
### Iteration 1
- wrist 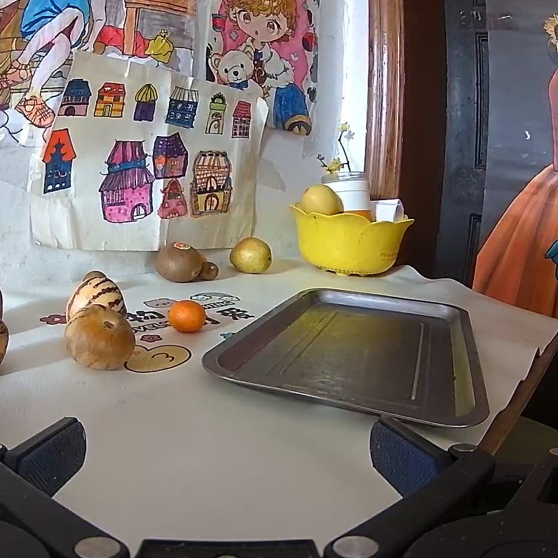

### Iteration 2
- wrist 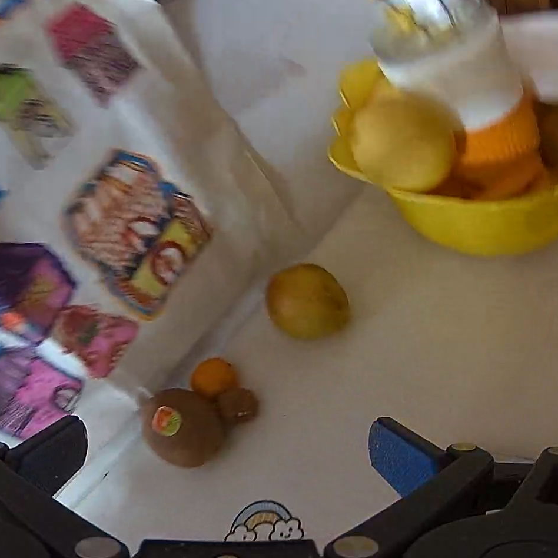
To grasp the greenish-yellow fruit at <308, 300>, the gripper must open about 5.6 cm.
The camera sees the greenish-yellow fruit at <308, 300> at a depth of 29.0 cm.
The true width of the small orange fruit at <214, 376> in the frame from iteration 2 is 3.7 cm.
